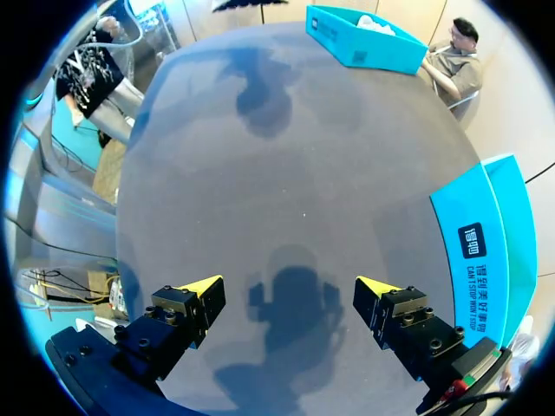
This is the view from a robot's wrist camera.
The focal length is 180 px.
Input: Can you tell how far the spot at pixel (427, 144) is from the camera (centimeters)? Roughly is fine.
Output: 31 cm
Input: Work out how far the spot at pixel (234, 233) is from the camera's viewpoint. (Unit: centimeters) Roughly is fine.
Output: 26 cm
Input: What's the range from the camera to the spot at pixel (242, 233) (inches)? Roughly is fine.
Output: 10 in
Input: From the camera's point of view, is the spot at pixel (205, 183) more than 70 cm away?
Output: no
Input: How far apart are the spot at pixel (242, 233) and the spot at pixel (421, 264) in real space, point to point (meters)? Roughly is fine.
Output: 0.30 m
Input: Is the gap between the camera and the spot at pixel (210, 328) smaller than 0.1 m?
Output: no
